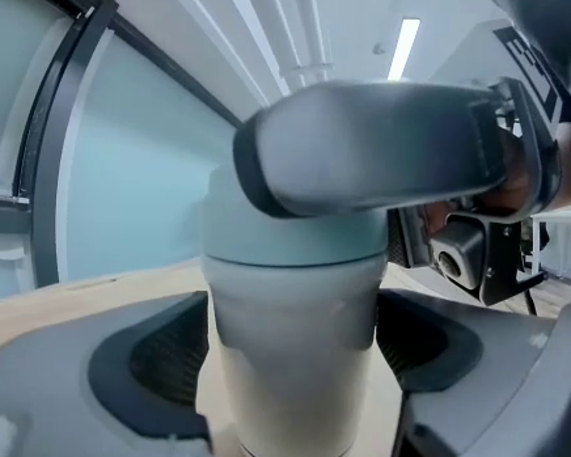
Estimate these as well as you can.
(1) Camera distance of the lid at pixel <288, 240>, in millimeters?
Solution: 59 mm
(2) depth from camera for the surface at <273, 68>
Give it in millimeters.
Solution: 1265 mm
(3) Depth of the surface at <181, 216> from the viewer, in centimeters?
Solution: 116.1 cm
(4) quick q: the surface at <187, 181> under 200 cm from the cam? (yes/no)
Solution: yes
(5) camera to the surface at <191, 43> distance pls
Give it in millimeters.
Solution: 725 mm
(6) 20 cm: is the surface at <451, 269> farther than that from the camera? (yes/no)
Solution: no
